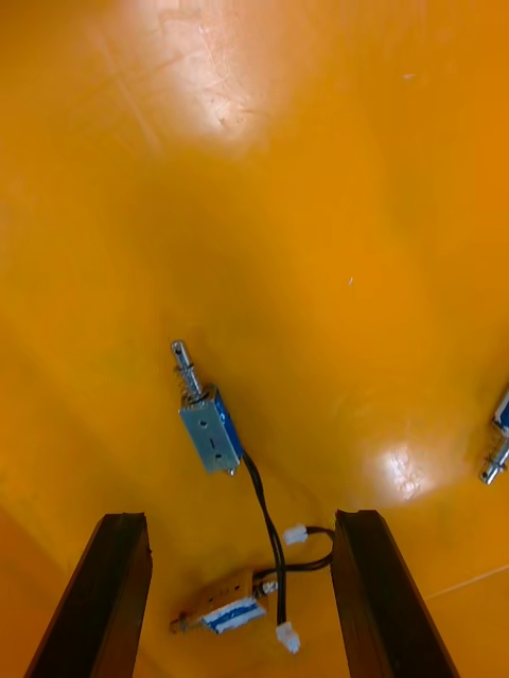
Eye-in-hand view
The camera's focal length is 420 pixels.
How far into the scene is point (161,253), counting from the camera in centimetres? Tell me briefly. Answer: The distance between the lens and point (161,253) is 14.2cm.
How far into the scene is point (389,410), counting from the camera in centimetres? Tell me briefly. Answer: The distance between the lens and point (389,410) is 16.9cm.
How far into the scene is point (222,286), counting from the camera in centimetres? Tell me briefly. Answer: The distance between the lens and point (222,286) is 14.7cm.
